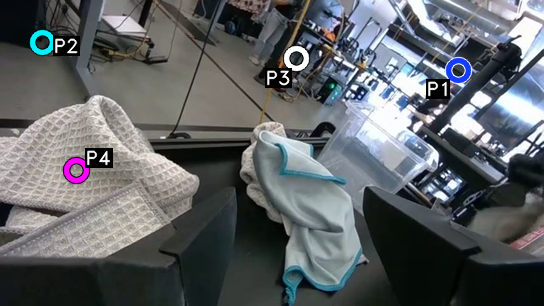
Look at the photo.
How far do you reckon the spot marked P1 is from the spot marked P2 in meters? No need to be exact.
4.9 m

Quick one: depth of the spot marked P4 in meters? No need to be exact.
0.2 m

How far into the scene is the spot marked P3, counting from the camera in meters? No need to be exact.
4.6 m

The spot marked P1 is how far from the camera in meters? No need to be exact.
4.0 m

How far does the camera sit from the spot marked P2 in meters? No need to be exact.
2.0 m

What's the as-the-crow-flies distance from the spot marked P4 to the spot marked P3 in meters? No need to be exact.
4.7 m

